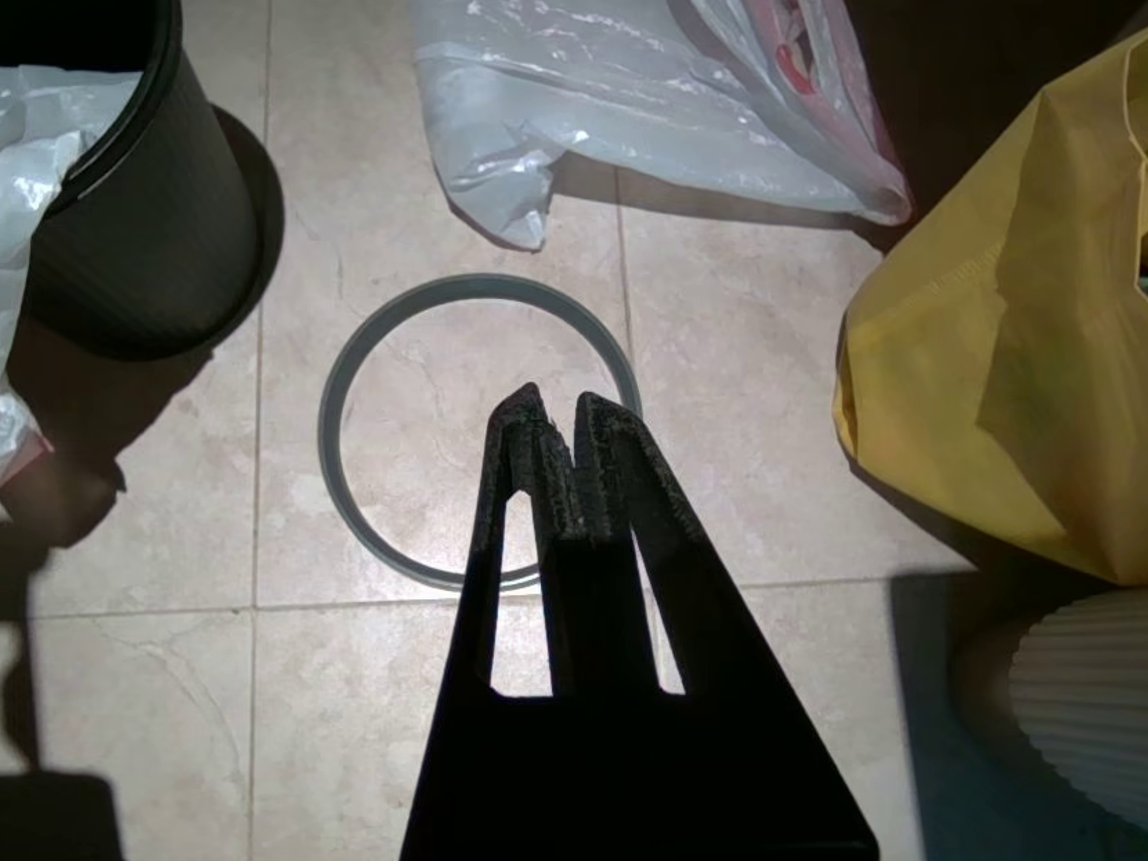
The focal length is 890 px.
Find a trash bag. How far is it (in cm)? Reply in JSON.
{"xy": [685, 72], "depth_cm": 69.0}
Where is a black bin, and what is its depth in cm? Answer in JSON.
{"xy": [144, 245], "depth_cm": 56.0}
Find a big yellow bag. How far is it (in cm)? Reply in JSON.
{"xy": [1035, 411], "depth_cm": 52.7}
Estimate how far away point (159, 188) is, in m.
0.532
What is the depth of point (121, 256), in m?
0.552
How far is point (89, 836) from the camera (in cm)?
63.3
